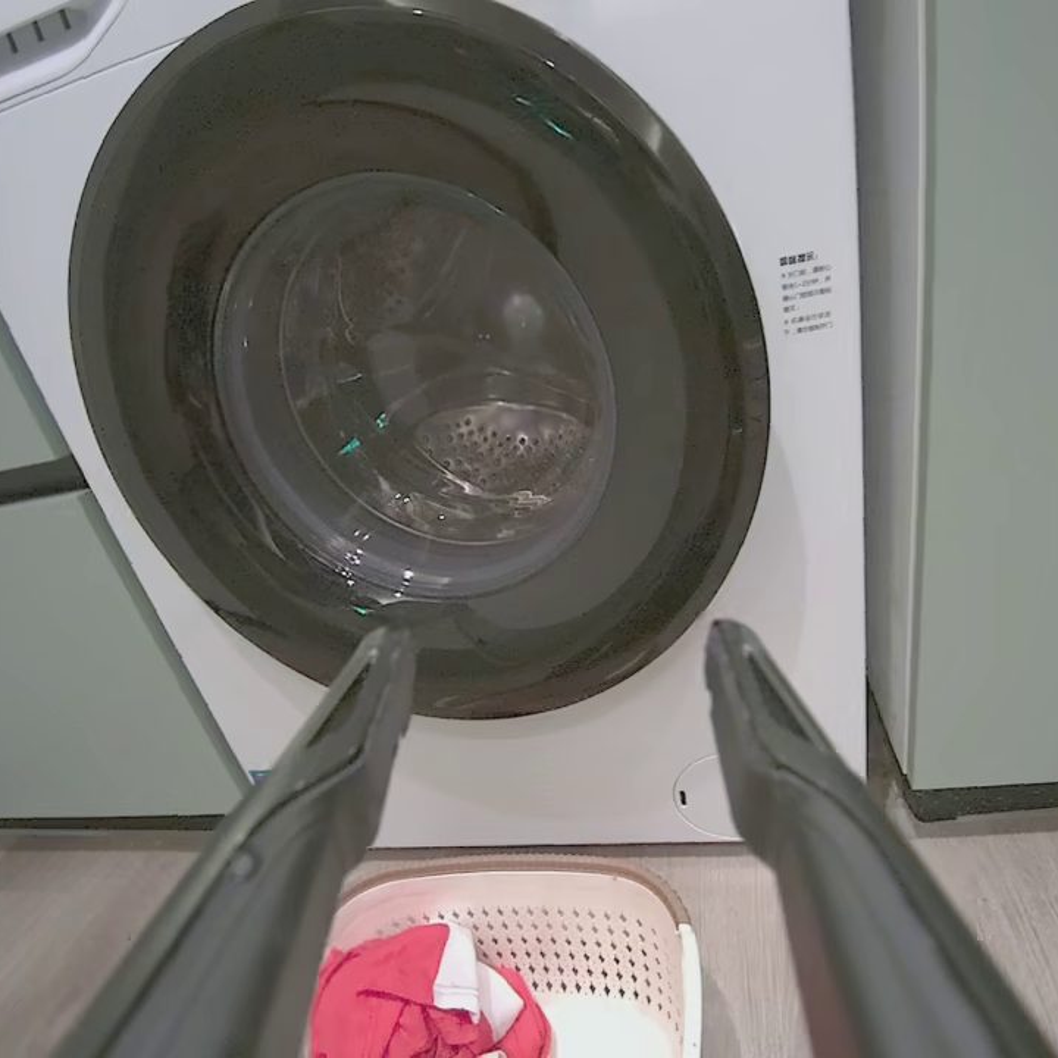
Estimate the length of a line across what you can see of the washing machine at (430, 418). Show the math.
True size: about 60.4 cm
Edge pixels: (60, 424), (860, 412)
Size in pixels = sqrt((860 - 60)^2 + (424 - 412)^2) = 800 px
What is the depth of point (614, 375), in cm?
46.5
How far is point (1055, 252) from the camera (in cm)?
41.2
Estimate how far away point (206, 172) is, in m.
0.44
